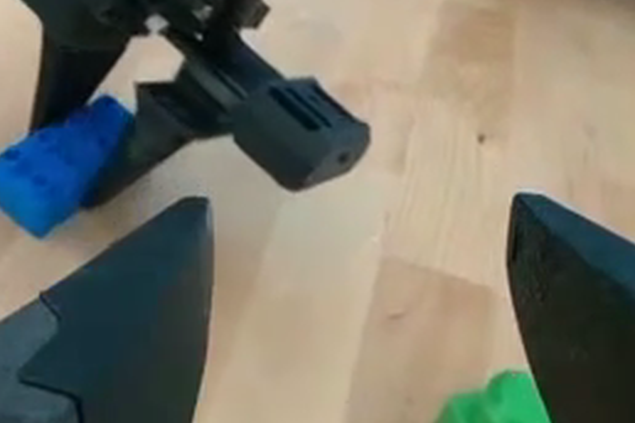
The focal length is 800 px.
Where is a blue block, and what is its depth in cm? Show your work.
Position in the image: (43, 173)
Edges: (42, 131), (86, 190)
Apparent size = sqrt((86 - 42)**2 + (190 - 131)**2) = 74 px
Physical size ~ 3.1 cm
Depth = focal length * physical size / apparent size = 800 * 3.1 / 74 = 33.5 cm
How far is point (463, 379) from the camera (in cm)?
29.2
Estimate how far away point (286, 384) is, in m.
0.28
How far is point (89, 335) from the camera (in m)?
0.07
